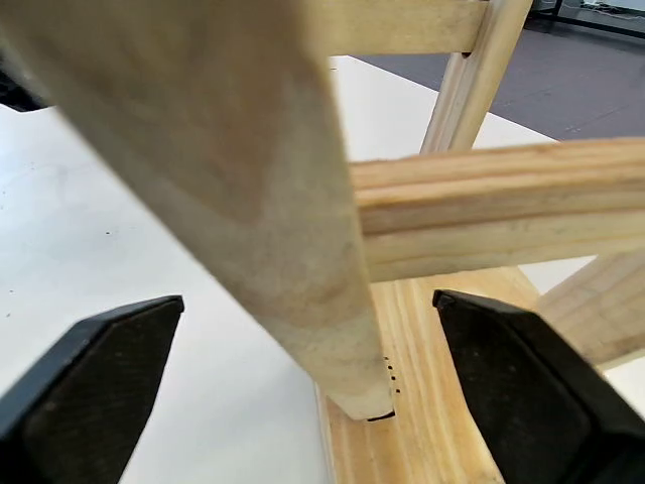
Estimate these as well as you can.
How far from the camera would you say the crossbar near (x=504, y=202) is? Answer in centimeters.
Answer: 4.8cm
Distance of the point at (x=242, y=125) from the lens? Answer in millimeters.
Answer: 36mm
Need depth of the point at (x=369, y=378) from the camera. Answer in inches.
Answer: 3.9in
